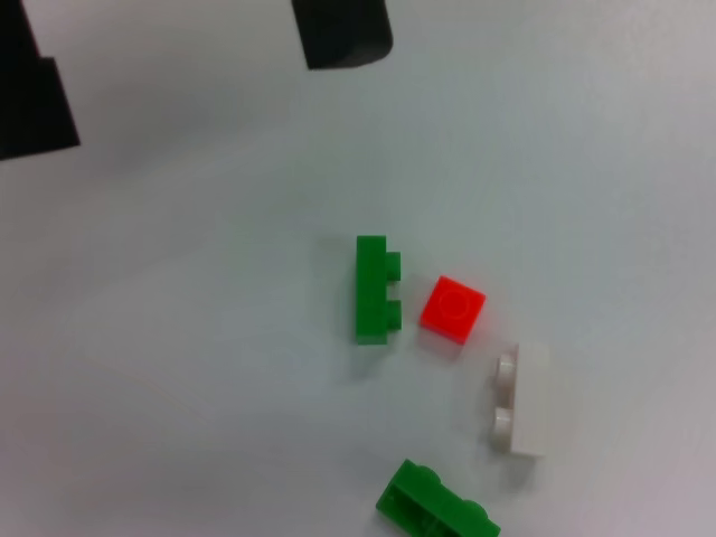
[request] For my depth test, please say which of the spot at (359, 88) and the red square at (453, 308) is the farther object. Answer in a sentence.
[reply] That's the spot at (359, 88).
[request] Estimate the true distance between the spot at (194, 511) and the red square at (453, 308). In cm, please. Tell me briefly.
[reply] Just about 10 centimeters.
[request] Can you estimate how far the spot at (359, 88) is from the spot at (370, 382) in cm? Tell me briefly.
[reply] 10 centimeters
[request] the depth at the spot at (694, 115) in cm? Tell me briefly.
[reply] 23 centimeters.
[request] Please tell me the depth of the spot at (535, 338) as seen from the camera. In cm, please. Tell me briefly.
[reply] Around 21 centimeters.
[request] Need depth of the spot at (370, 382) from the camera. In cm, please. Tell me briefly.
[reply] Around 21 centimeters.
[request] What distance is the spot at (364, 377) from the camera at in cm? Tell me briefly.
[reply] 21 centimeters, roughly.
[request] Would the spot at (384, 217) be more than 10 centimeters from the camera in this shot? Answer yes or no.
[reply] Yes
